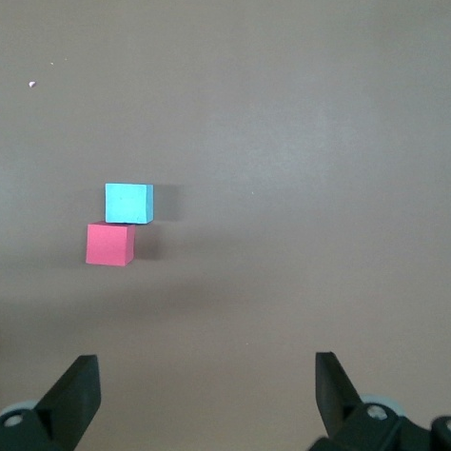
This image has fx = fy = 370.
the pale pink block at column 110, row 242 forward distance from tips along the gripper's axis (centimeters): 39
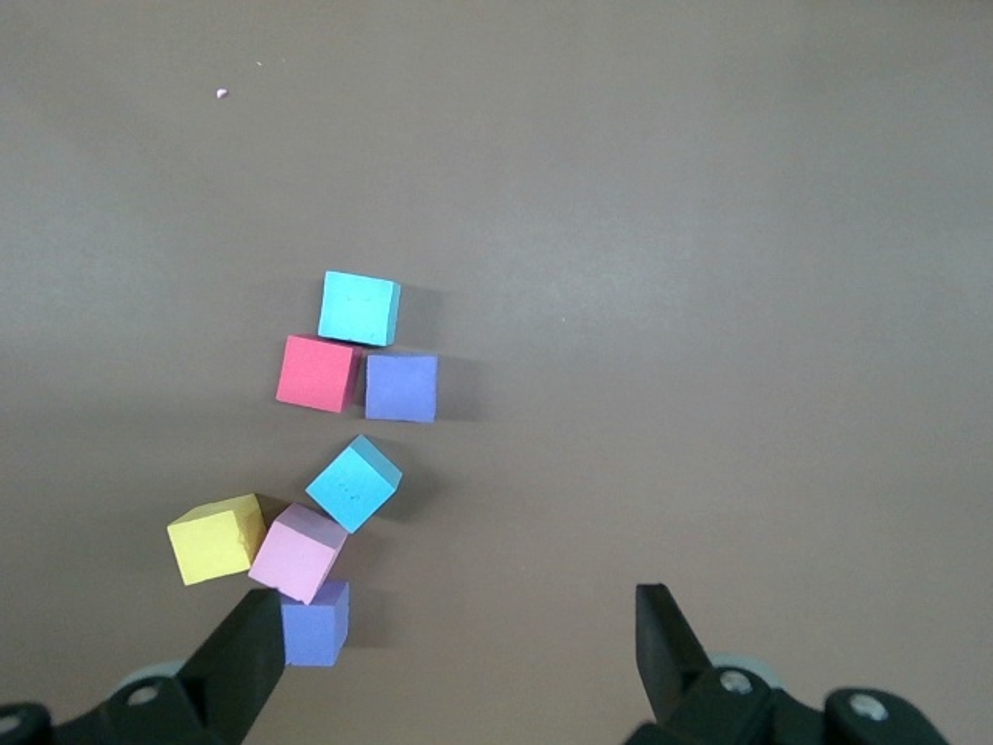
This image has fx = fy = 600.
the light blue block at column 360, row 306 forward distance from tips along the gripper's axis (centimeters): 38
